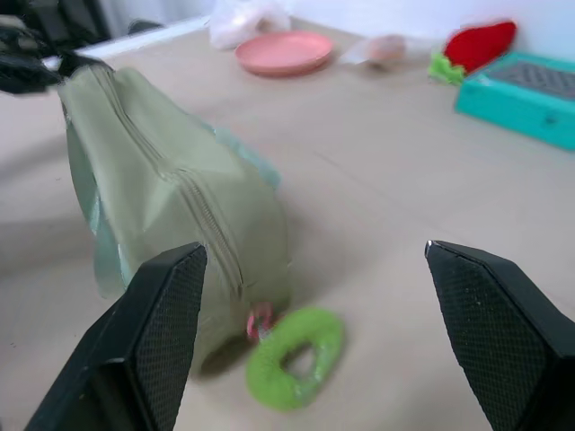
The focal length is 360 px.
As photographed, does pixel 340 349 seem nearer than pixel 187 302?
No

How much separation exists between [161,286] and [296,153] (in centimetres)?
39.6

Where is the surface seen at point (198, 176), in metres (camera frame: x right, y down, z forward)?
(-0.048, -0.022, 0.198)

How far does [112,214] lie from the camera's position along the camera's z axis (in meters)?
0.184

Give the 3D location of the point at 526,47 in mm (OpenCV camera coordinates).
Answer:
(375, -263, 547)

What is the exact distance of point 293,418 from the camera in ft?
0.710

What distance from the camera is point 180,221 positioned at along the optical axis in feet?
0.638

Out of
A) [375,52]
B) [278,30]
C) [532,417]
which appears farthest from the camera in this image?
[278,30]

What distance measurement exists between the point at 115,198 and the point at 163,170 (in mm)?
32

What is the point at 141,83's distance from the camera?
10.66 inches

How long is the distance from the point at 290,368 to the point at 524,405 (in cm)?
19.3

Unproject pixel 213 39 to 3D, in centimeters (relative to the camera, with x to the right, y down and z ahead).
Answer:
(-15.6, -38.9, 77.4)

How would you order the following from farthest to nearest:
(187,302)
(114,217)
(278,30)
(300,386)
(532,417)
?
(278,30) > (300,386) > (114,217) > (187,302) > (532,417)

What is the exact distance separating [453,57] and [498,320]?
60.9 cm

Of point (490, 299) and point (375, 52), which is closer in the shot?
point (490, 299)

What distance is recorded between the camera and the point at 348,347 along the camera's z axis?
0.798 feet

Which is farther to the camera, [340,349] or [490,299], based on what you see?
[340,349]

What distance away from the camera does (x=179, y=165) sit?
0.690ft

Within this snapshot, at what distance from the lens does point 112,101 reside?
9.68 inches

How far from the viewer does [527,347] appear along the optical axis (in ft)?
0.203

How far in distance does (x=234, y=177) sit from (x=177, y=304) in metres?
0.138

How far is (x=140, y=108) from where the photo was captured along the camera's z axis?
25.1 cm
